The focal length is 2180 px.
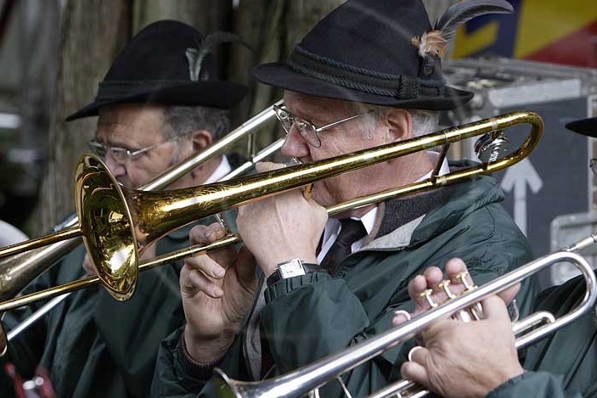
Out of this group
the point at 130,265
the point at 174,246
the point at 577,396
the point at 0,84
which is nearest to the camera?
the point at 577,396

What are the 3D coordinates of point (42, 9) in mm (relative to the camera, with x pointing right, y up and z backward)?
(-2840, 2104, -24166)

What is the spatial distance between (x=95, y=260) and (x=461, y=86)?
2542 millimetres

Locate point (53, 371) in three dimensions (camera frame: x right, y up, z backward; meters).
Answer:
(-0.74, -0.52, -6.57)

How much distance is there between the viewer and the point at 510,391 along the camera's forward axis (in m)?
3.83

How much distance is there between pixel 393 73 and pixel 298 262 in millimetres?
618

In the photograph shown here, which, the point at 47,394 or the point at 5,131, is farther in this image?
the point at 5,131

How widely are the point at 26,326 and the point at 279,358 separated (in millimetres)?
2060

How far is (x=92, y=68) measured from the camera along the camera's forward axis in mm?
8779

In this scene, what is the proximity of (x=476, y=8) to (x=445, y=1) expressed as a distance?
2.48 m

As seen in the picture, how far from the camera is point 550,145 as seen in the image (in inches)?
273

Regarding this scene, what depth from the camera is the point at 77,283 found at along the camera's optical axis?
5062 millimetres

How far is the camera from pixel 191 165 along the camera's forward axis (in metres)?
6.32

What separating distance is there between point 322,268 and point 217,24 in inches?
161

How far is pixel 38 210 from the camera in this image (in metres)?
9.23

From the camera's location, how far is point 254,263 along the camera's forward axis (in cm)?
519

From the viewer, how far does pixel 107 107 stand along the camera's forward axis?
264 inches

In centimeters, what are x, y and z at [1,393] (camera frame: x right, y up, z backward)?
(-94, -62, -690)

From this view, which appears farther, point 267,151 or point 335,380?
point 267,151

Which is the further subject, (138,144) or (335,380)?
(138,144)

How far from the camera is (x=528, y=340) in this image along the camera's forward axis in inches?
161

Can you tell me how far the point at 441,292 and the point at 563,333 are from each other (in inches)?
23.5

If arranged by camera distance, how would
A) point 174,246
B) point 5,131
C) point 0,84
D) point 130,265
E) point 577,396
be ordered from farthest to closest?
point 0,84, point 5,131, point 174,246, point 130,265, point 577,396
